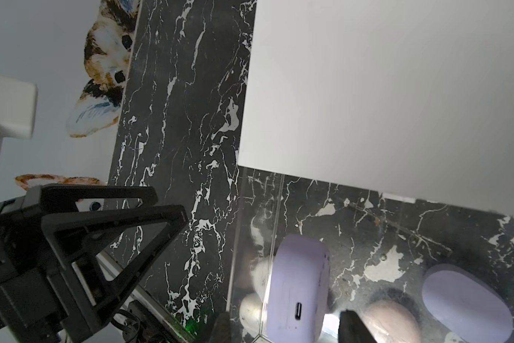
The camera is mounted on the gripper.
the flat lilac case seen at column 466, row 304 breadth (centimetres): 4.2
real distance the upright lilac case seen at column 296, row 294 to the flat lilac case seen at column 466, row 304 (centimetres): 13.0
